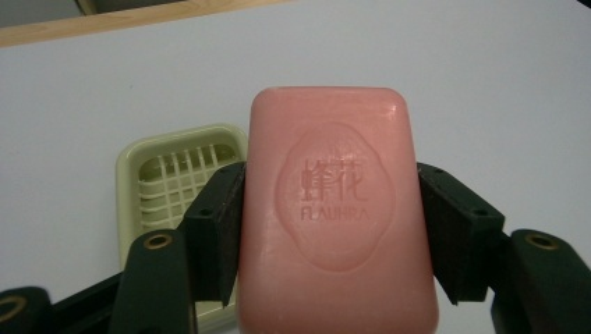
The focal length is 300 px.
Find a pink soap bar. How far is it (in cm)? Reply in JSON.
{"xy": [335, 274], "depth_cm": 6.7}
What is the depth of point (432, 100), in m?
0.29
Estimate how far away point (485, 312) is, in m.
0.19
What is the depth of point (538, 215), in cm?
23.1
